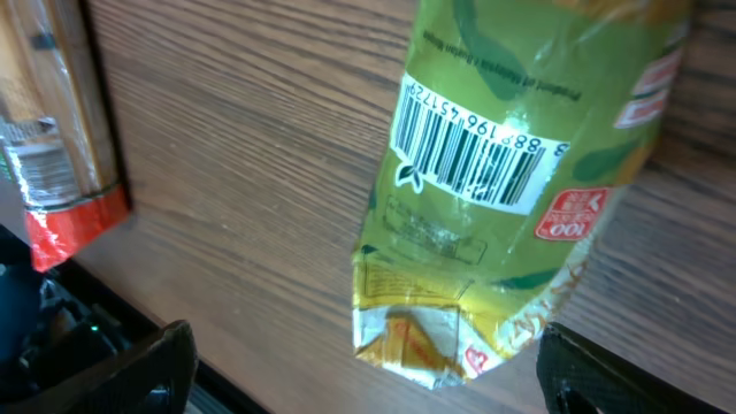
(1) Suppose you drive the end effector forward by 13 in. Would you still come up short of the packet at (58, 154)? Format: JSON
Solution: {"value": false}
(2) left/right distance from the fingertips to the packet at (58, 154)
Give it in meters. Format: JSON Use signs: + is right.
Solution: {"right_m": -0.191}
